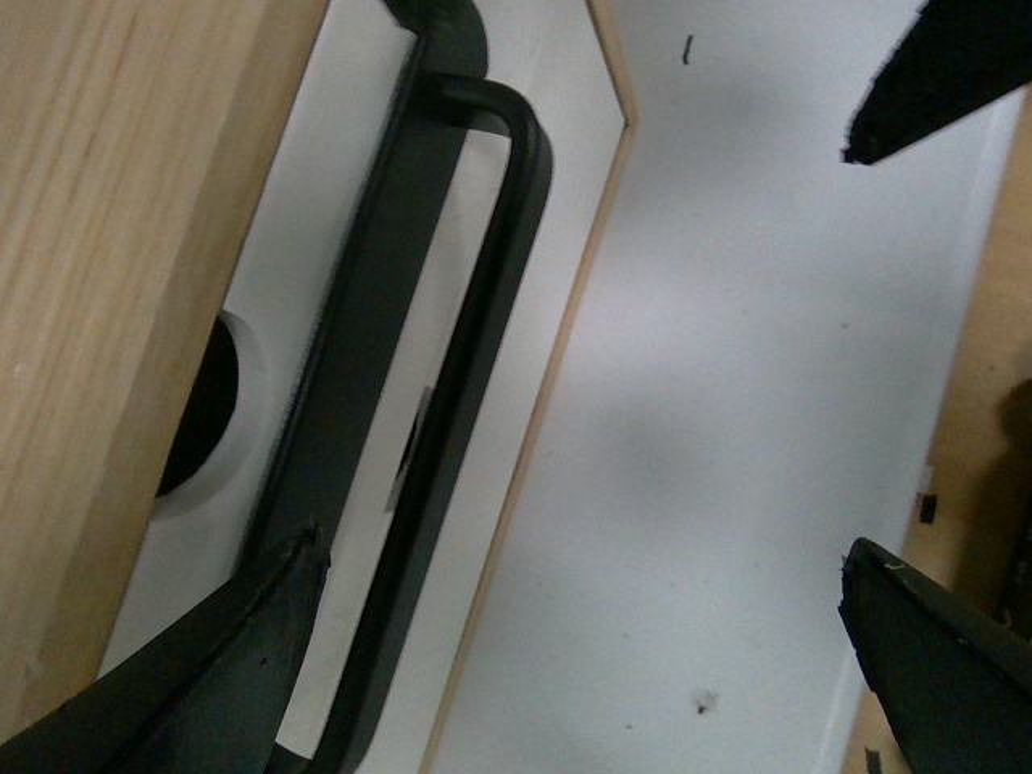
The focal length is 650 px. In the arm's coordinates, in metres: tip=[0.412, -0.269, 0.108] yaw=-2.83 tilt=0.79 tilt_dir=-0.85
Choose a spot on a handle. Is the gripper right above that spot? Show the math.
Handle: pixel (486, 323)
Going straight down, the gripper lands at: (690, 525)
Gap right in the picture ~ -0.025 m
Gap up in the picture ~ 0.043 m
Picture right, in the arm's axes = (cos(yaw), sin(yaw)) = (cos(-2.83), sin(-2.83)) = (-0.952, -0.307)
Picture up, in the arm's axes = (-sin(yaw), cos(yaw)) = (0.307, -0.952)
Move = gap right * picture right + gap up * picture up = -0.025 * (-0.952, -0.307) + 0.043 * (0.307, -0.952) = (0.037, -0.033) m
Goal = tip + move = (0.412, -0.269) + (0.037, -0.033) = (0.449, -0.302) m
Length of the move = sqrt(0.037**2 + (-0.033)**2) = 0.050 m
Lined up (within 0.02 m)? 0.050 >= 0.02, so no
